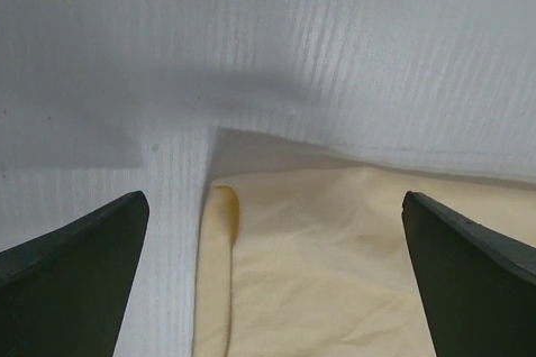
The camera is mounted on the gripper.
### If the gripper were to line up with the cloth at pixel <311, 323>, would it shift left or right? Answer in JSON.
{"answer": "right"}

